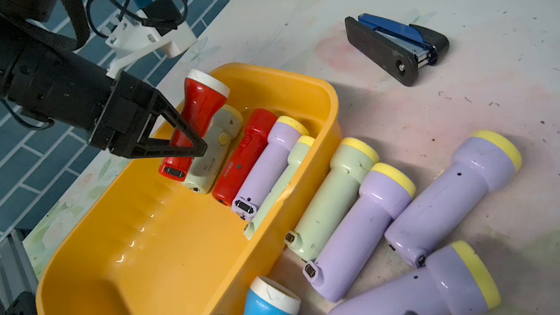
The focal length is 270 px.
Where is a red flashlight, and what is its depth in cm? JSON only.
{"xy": [262, 120], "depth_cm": 34.9}
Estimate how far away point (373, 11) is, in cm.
46.3
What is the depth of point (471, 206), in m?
0.225
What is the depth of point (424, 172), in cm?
28.2
